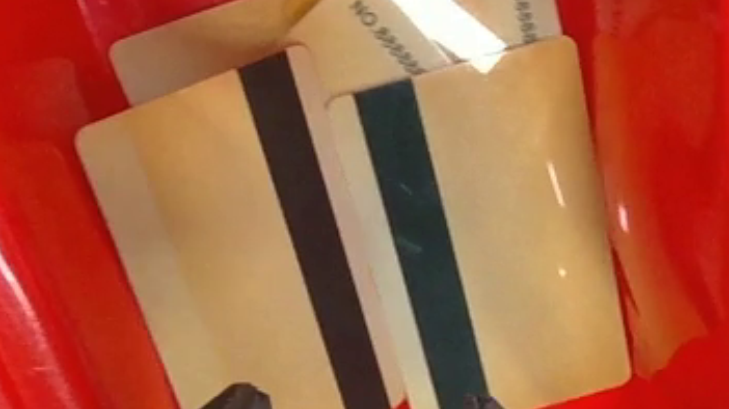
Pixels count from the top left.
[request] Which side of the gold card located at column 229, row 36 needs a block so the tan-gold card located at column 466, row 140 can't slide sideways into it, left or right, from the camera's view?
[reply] right
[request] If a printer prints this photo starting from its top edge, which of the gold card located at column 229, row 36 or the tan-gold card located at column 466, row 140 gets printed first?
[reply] the gold card
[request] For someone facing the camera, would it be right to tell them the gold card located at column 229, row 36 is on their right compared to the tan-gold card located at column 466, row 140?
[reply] yes
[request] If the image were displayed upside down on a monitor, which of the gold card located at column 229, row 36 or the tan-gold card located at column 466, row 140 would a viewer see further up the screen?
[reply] the tan-gold card
